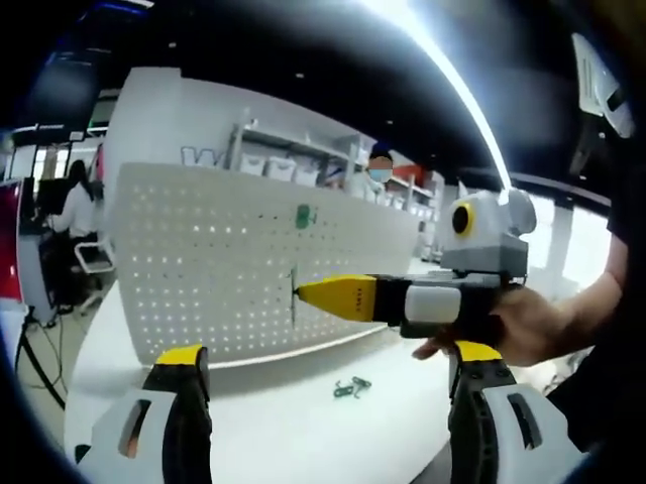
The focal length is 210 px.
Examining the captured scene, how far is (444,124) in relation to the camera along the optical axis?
2636 millimetres

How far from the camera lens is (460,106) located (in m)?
2.071

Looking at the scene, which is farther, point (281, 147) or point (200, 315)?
point (281, 147)

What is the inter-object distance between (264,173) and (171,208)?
6.905 ft

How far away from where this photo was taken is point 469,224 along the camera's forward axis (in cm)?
13.7

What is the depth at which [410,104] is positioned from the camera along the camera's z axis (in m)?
2.386

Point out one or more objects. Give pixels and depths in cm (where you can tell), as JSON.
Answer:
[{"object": "white pegboard", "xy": [242, 267], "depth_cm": 33.8}, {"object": "white bench", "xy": [293, 434]}]

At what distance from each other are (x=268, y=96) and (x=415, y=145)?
2.810m

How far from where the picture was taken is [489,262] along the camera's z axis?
0.116m

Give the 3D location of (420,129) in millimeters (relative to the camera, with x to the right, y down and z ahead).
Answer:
(1584, -1979, 2980)

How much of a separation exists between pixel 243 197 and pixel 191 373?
0.936 feet

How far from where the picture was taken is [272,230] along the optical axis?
0.351 m

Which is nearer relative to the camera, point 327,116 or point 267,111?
point 267,111

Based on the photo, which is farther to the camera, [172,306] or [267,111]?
[267,111]

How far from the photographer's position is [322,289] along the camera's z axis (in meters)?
0.128

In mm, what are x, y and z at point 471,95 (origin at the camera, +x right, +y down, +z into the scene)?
(1568, -1635, 1464)

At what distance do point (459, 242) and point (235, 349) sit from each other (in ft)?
1.359

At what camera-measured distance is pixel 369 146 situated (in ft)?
11.327
